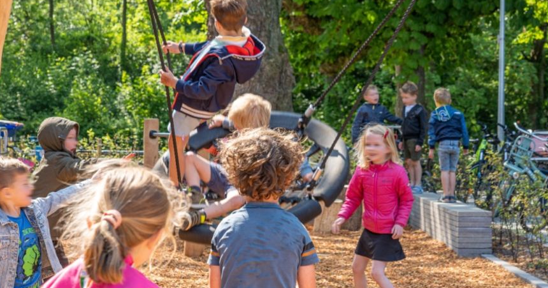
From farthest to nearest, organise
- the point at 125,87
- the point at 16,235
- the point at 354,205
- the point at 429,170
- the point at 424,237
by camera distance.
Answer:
the point at 125,87
the point at 429,170
the point at 424,237
the point at 354,205
the point at 16,235

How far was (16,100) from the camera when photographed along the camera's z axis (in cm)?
2510

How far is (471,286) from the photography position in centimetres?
693

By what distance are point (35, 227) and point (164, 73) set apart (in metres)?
1.35

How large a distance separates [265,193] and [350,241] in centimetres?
697

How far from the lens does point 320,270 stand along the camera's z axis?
7.69 metres

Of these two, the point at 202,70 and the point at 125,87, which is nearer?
the point at 202,70

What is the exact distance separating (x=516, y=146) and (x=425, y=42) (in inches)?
121

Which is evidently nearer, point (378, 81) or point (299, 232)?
point (299, 232)

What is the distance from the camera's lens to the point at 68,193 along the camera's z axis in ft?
12.5

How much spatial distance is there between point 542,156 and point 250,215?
872 centimetres

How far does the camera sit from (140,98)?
24.4m

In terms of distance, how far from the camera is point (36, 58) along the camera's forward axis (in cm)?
2900

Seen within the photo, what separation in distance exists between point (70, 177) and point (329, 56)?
12314 mm

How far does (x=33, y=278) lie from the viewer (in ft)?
12.0

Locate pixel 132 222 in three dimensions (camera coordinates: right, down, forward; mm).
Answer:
(-319, 176, 1894)

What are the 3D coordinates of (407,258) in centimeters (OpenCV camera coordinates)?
(133, 114, 843)

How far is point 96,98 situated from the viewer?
24.7 metres

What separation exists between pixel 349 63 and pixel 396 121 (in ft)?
20.5

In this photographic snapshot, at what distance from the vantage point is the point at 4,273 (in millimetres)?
3569

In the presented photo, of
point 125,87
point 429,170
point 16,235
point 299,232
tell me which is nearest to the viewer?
point 299,232

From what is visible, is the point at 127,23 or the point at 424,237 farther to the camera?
the point at 127,23

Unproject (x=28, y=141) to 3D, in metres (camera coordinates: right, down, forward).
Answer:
(-4.52, -0.05, 15.50)
